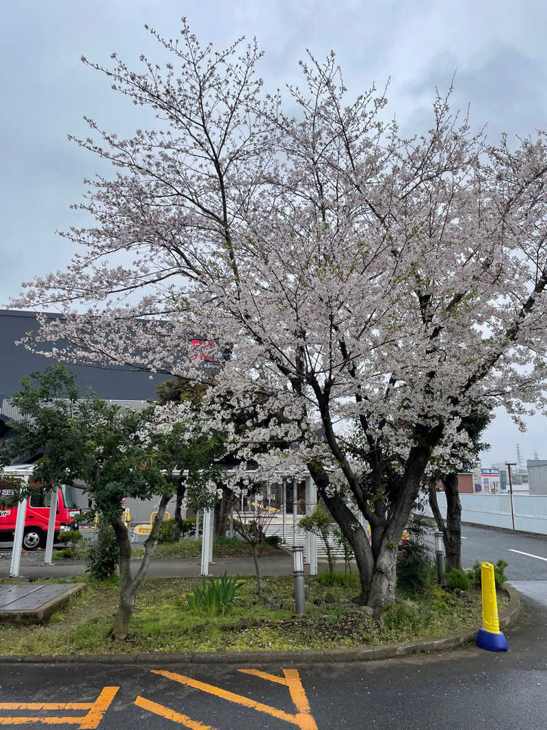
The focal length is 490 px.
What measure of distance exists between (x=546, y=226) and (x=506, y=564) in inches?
224

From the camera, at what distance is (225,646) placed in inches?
208

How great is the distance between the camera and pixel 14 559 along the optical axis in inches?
386

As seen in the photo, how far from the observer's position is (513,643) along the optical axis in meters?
5.83

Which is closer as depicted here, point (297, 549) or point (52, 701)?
point (52, 701)

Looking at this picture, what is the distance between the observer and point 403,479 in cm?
702

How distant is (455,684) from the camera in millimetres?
4465

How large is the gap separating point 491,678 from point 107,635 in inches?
161

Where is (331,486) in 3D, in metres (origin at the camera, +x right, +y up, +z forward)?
(0.86, -1.78, 7.14)

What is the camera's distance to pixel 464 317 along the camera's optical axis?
21.2ft

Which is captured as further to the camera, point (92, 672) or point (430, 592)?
point (430, 592)

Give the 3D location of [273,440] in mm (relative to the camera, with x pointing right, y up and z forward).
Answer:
(-5, -1131, 7309)

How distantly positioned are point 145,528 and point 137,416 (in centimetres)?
1207

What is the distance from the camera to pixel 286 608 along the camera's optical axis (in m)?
6.74

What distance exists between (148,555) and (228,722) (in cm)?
222

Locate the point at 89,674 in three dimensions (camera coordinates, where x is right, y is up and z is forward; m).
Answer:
(-1.77, -2.99, 4.68)

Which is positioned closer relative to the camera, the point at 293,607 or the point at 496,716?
the point at 496,716

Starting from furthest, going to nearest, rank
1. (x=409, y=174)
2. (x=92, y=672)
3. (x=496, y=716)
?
1. (x=409, y=174)
2. (x=92, y=672)
3. (x=496, y=716)

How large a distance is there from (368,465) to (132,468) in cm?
454

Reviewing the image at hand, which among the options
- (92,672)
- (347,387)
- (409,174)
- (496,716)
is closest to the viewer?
(496,716)

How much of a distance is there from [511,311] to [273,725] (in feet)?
18.3

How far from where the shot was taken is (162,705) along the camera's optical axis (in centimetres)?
401

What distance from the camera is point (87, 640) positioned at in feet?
17.6
